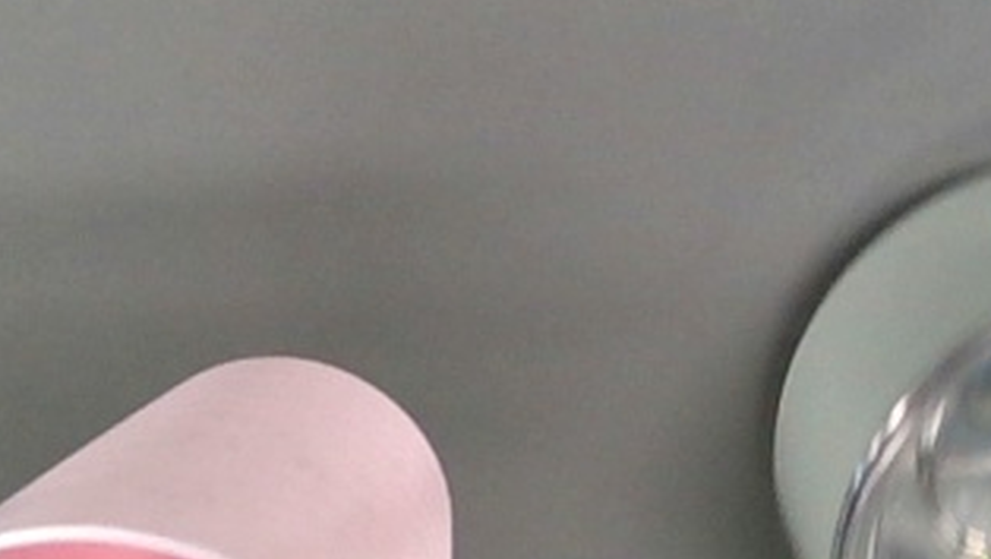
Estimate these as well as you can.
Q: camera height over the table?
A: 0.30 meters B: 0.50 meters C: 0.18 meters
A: B
